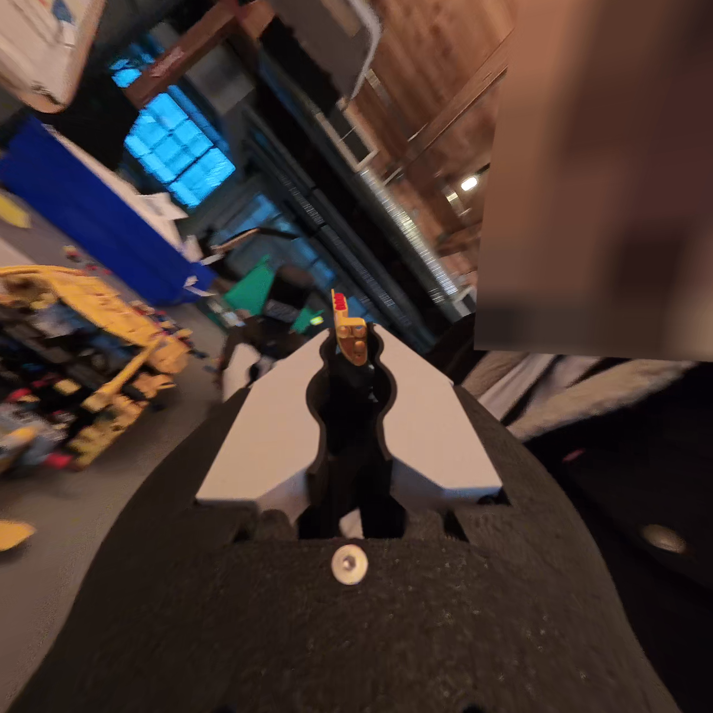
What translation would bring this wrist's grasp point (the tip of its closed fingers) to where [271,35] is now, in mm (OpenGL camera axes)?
(-207, 763, -572)

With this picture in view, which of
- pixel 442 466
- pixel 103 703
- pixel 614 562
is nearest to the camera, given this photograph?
pixel 103 703

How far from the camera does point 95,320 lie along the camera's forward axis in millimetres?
176

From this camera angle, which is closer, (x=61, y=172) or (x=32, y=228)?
(x=32, y=228)

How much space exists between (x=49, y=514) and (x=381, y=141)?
4.84 m

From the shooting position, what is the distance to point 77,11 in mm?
347

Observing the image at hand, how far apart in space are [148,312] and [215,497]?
1.643 feet

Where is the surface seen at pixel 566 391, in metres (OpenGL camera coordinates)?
(0.165, -0.027, -0.235)

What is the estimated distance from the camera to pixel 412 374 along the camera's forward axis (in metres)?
0.10

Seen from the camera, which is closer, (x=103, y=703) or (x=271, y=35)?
(x=103, y=703)

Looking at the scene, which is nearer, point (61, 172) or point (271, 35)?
point (61, 172)

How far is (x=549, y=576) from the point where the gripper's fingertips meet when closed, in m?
0.12

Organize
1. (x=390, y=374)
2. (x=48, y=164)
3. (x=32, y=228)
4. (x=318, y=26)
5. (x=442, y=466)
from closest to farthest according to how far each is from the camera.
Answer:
(x=442, y=466) < (x=390, y=374) < (x=32, y=228) < (x=48, y=164) < (x=318, y=26)

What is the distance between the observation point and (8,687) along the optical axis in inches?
3.69

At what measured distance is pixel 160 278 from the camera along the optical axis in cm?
49.9

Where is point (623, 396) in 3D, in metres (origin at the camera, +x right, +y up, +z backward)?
(0.186, -0.028, -0.208)

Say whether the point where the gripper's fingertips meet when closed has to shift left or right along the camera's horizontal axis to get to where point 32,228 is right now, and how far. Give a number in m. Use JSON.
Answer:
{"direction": "left", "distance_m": 0.417}

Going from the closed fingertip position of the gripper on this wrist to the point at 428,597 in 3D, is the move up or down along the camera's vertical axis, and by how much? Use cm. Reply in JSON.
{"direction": "down", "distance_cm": 5.1}

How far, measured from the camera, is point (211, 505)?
0.205ft

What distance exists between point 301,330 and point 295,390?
178.3 cm

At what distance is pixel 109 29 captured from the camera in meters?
3.84

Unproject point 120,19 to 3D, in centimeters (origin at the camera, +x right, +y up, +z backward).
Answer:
(-308.3, 440.0, -390.2)

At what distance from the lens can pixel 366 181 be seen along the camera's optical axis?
3.49 meters

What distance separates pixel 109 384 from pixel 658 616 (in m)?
0.31

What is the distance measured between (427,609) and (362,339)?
11.2 cm

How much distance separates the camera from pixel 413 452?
2.89 inches

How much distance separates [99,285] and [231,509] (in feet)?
0.78
